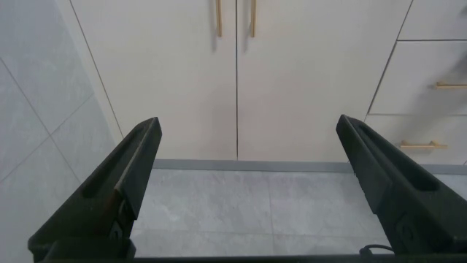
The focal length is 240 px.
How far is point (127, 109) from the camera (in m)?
0.77
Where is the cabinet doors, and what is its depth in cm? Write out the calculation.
Position in the image: (233, 73)
Opposite edges: (101, 79), (236, 79)
Size in the image = 236 − 101 = 135 px
Real size ≈ 39.6 cm
Distance = focal length × real size ÷ size in the image = 240 × 39.6 ÷ 135 = 70.4 cm
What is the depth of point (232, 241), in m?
0.82
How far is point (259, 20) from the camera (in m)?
0.59
